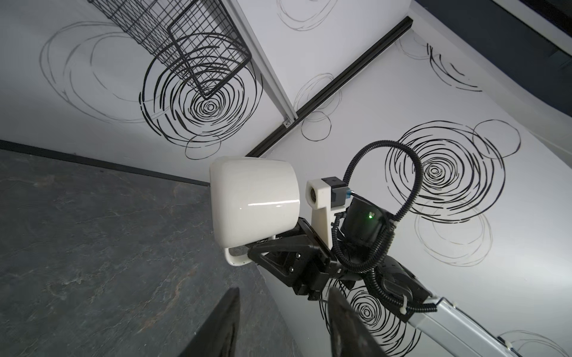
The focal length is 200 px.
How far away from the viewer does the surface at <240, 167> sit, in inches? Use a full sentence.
From where the picture was taken, the surface at <240, 167> is about 7.6 in away.
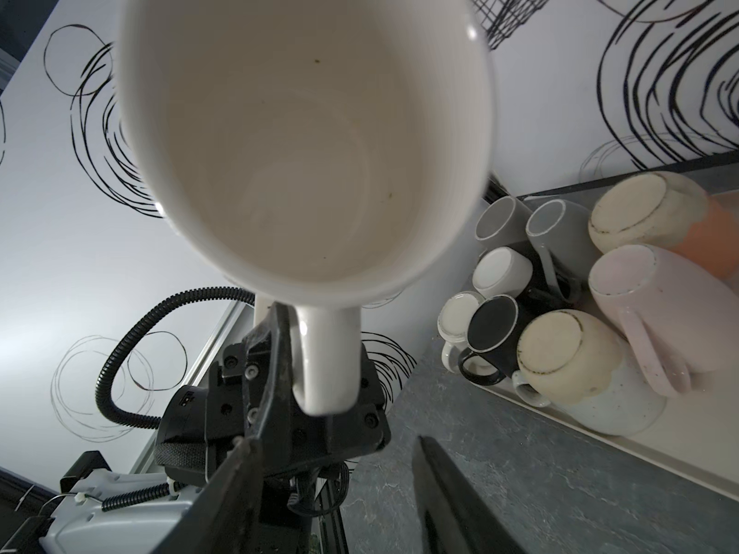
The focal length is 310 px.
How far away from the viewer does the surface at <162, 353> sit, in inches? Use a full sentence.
From where the picture was taken, the surface at <162, 353> is about 24.0 in away.
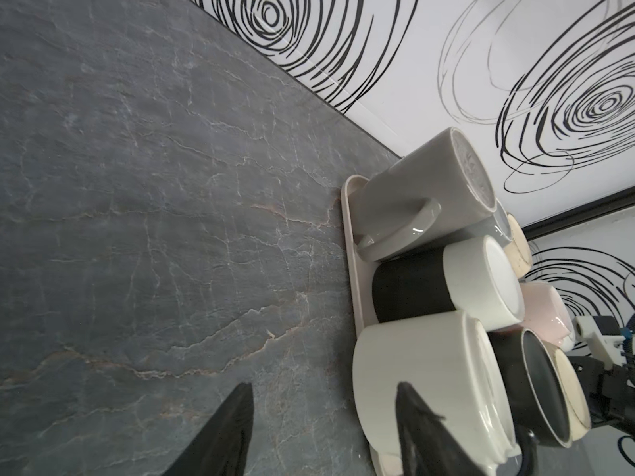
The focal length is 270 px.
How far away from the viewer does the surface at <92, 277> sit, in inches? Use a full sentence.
From where the picture was taken, the surface at <92, 277> is about 5.3 in away.
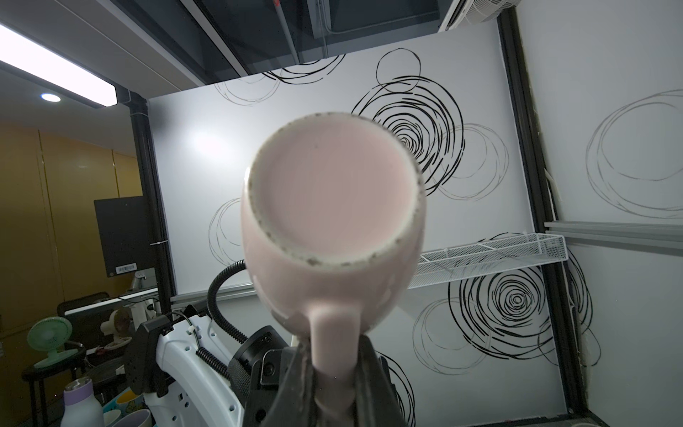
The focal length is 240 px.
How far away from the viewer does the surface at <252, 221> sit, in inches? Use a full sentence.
From where the picture was taken, the surface at <252, 221> is about 2.5 in away.
